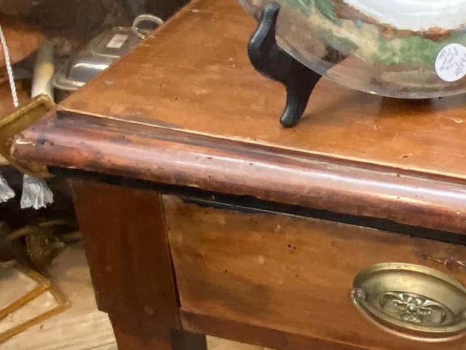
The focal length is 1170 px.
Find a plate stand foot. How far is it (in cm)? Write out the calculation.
Pixel: (281, 66)
Endpoints: (260, 16), (301, 116)
Size in the image = sqrt((301 - 260)^2 + (116 - 16)^2) = 108 px
Physical size ≈ 6.5 cm
Distance from the camera = focal length * physical size / size in the image = 1170 * 6.5 / 108 = 70.4 cm
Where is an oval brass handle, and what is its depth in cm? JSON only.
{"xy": [416, 302], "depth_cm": 70.8}
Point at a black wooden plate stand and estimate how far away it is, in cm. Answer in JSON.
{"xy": [307, 76], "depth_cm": 71.5}
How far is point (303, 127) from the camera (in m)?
0.714
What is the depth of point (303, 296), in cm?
73.4
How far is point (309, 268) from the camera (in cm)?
72.0
